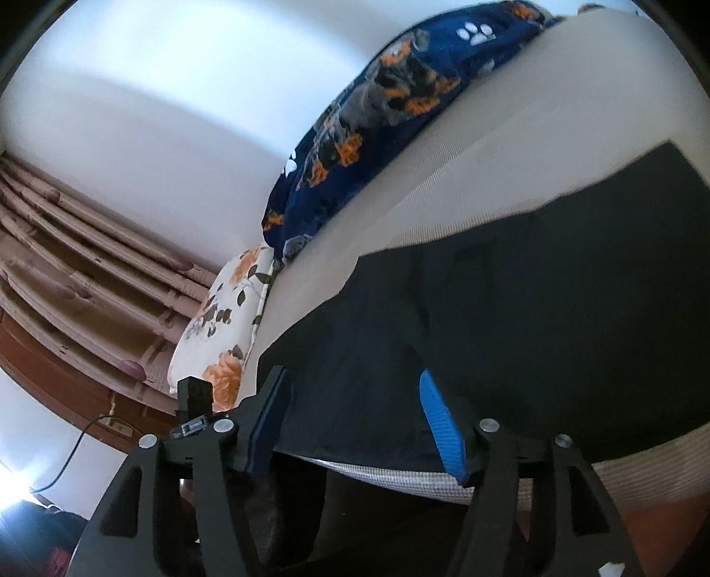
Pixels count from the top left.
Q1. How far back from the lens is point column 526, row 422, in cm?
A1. approximately 12.3 cm

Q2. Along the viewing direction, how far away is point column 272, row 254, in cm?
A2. approximately 88.4 cm

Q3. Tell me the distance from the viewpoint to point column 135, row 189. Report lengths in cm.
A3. approximately 82.2 cm

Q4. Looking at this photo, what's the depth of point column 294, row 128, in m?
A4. approximately 0.617 m

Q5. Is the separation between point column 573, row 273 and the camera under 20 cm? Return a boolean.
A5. true

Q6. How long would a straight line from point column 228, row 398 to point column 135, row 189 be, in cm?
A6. approximately 96.5 cm

